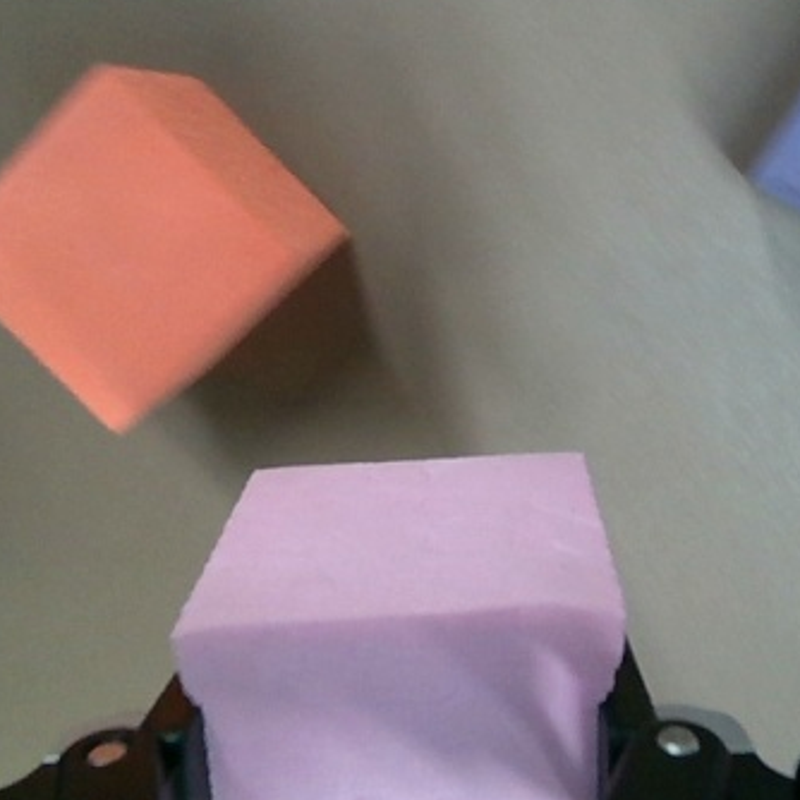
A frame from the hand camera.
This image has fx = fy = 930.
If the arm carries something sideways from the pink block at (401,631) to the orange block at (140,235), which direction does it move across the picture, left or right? left
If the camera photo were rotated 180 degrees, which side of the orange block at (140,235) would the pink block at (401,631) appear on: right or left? left
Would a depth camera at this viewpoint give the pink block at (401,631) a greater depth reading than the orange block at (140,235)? no
